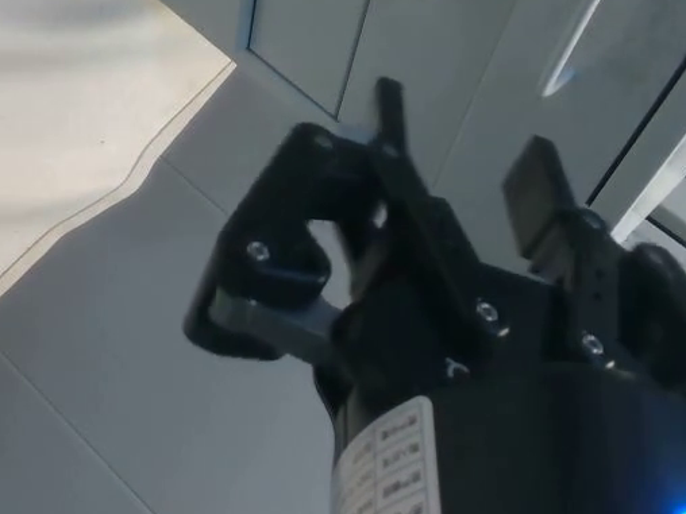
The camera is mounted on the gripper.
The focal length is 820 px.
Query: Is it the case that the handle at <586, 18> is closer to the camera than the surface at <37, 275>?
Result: yes
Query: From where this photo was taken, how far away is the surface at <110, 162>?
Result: approx. 652 mm
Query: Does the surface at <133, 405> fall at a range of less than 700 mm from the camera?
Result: no
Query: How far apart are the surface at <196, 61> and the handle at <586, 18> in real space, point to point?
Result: approx. 385 mm
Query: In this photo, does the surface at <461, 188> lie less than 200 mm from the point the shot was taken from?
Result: no
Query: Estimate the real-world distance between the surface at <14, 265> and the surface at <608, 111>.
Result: approx. 470 mm
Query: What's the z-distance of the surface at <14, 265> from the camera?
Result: approx. 642 mm
